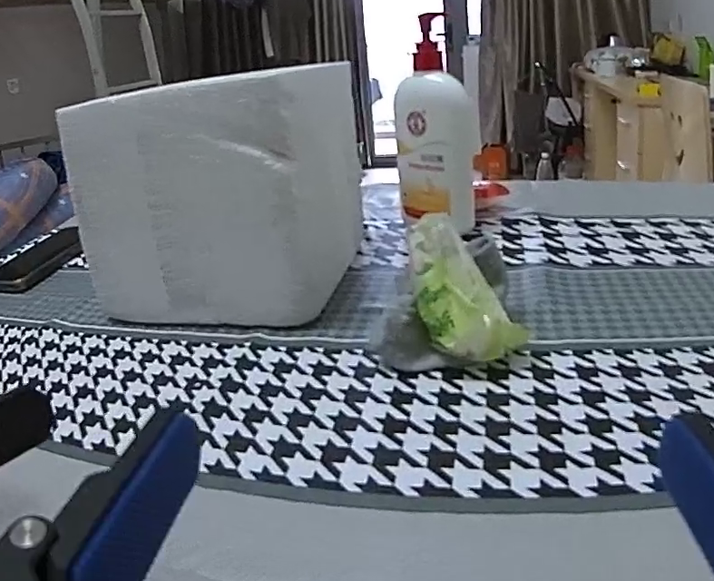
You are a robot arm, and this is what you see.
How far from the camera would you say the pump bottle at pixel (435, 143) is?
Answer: Estimated at 453 mm.
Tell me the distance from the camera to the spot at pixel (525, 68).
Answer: 3314 mm from the camera.
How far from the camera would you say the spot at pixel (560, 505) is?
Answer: The depth is 200 mm.
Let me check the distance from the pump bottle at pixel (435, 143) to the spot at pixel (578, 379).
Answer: Straight line: 253 mm.
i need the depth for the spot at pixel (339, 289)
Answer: 410 mm, roughly.
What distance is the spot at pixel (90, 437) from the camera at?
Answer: About 271 mm from the camera.
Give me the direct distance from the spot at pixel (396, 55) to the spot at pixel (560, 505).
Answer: I'd say 3945 mm.
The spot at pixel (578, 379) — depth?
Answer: Approximately 274 mm.
